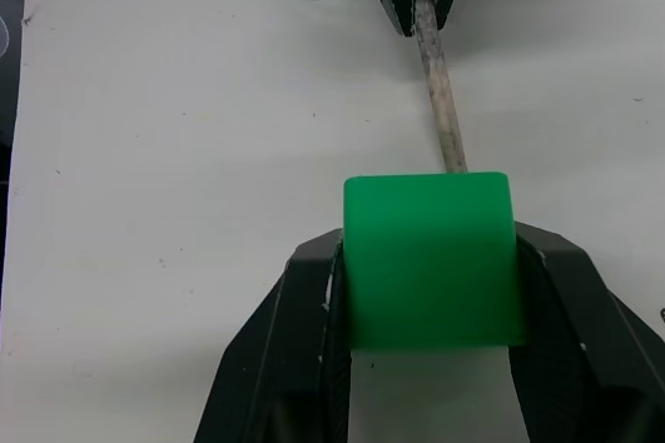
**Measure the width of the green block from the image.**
I'd say 27 millimeters.

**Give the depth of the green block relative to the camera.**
About 78 millimeters.

